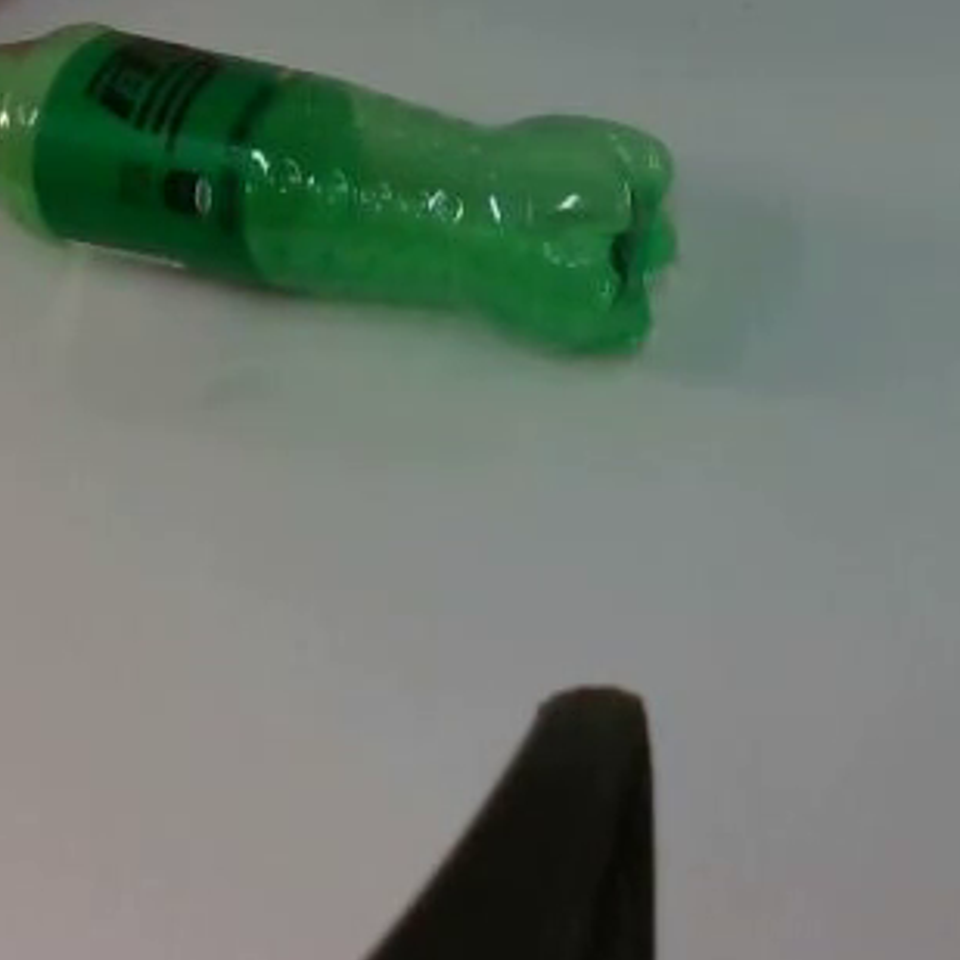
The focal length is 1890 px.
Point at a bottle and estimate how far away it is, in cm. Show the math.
Location: (250, 172)
Edges: (220, 273), (262, 66)
Size in pixels = sqrt((262 - 220)^2 + (273 - 66)^2) = 211 px
Actual size: about 5.4 cm
Distance = focal length * actual size / size in pixels = 1890 * 5.4 / 211 = 48.4 cm
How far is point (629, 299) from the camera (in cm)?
47.0
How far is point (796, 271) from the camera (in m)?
0.509
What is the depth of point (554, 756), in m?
0.104
